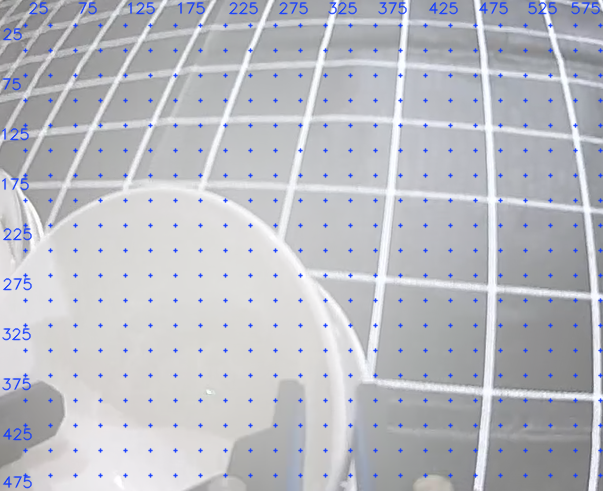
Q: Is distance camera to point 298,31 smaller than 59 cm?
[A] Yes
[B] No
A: [A]
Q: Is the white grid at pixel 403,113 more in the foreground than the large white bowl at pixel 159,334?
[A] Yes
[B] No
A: [B]
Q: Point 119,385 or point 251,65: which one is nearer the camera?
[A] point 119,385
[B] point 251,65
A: [A]
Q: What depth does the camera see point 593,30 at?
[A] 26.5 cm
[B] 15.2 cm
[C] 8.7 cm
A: [A]
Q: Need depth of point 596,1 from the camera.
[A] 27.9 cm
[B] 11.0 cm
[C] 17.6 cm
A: [A]
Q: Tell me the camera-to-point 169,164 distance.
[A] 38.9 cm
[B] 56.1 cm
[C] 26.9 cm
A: [C]
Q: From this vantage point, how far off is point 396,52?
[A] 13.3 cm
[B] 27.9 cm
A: [B]
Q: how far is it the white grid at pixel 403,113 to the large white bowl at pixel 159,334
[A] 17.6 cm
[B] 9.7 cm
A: [A]
